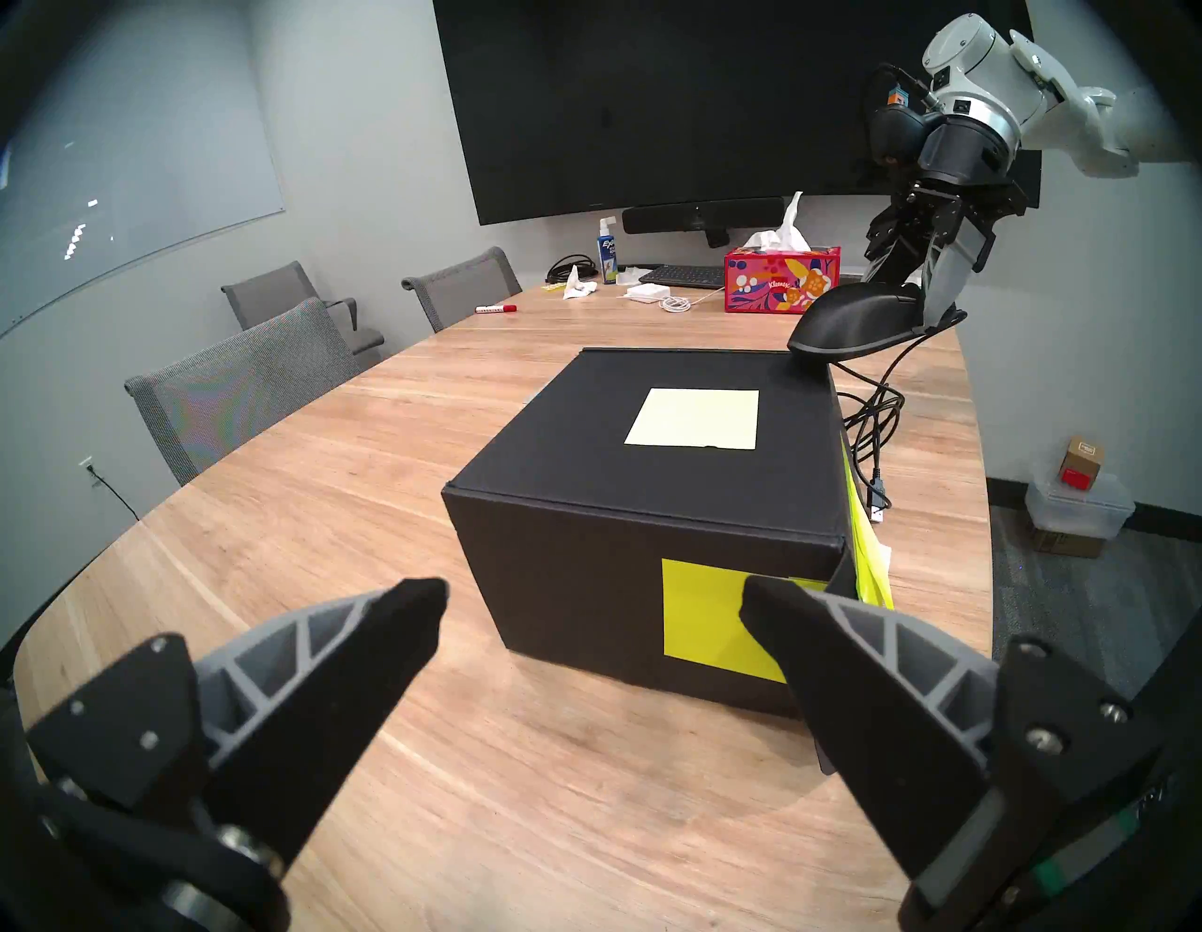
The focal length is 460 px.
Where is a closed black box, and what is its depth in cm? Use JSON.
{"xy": [650, 493], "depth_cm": 23.2}
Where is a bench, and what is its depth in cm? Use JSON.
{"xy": [324, 520], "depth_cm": 52.0}
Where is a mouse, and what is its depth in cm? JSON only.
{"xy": [852, 322], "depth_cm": 29.6}
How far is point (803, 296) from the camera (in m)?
0.89
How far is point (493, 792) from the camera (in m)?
0.26
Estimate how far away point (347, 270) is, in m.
2.20
